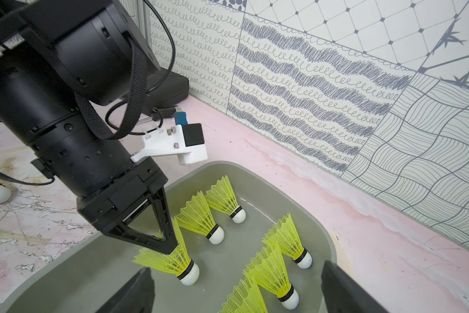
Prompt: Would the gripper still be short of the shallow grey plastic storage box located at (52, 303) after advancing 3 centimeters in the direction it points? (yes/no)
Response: yes

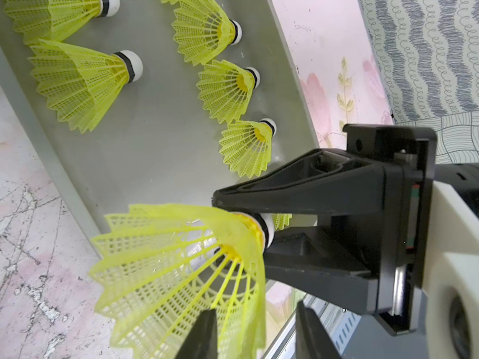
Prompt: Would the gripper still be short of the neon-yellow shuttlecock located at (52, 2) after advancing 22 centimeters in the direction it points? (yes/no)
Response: no

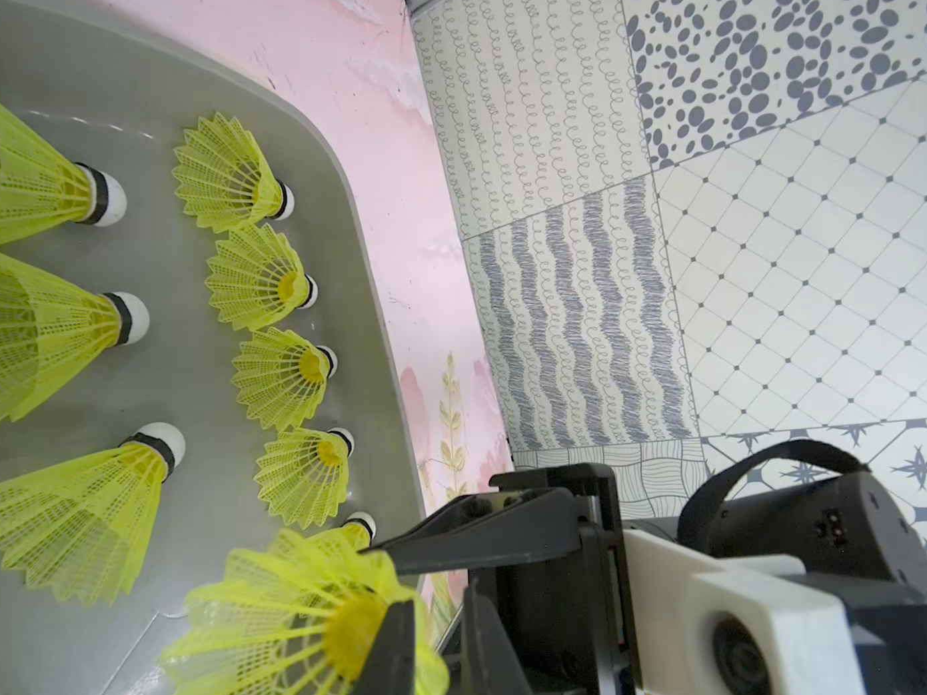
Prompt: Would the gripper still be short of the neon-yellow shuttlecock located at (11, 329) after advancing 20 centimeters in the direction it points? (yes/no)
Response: no

